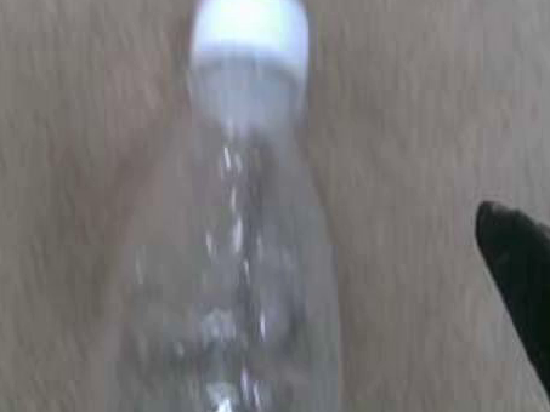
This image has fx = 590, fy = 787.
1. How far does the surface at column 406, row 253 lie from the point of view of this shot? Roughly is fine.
About 18 centimetres
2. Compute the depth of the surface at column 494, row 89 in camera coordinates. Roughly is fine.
About 19 centimetres
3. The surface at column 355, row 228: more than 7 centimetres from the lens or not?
Yes
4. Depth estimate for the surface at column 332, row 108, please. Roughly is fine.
About 18 centimetres
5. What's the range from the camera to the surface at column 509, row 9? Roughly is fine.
About 20 centimetres
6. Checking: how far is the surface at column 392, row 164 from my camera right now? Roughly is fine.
About 18 centimetres
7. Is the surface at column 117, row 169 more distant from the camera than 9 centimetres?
Yes
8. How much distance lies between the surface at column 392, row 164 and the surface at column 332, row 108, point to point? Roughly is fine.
About 2 centimetres
